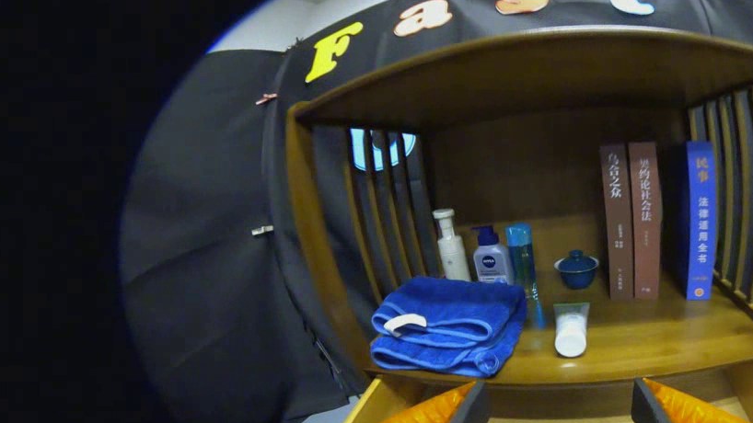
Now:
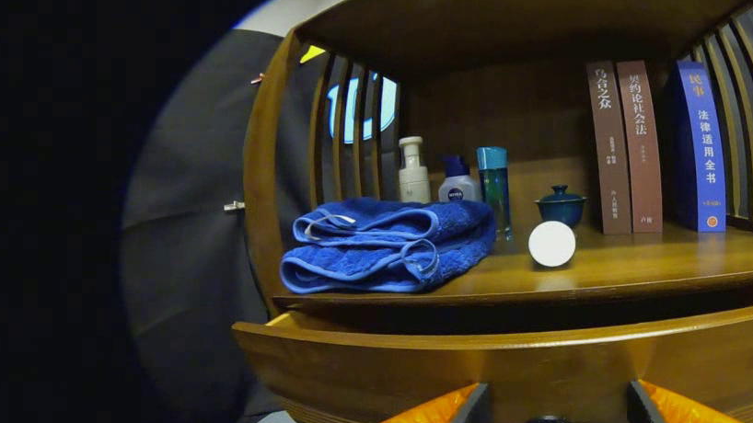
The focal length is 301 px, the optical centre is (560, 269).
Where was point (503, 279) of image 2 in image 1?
[538, 365]
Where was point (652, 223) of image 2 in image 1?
[650, 293]
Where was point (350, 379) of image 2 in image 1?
out of view
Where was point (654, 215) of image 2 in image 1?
[652, 287]
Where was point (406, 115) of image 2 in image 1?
[429, 163]
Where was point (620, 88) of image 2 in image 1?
[631, 173]
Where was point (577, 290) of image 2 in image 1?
[591, 381]
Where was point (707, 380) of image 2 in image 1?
out of view
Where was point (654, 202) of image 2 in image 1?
[652, 277]
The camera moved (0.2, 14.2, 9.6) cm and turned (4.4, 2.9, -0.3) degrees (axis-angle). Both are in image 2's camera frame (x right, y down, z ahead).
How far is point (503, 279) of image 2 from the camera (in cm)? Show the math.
Same point in image 1: (538, 365)
Lens distortion: too large to triangulate
Estimated depth ~ 22.0 cm
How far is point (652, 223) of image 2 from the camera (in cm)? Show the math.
Same point in image 1: (650, 293)
Lens distortion: too large to triangulate
Estimated depth ~ 35.9 cm
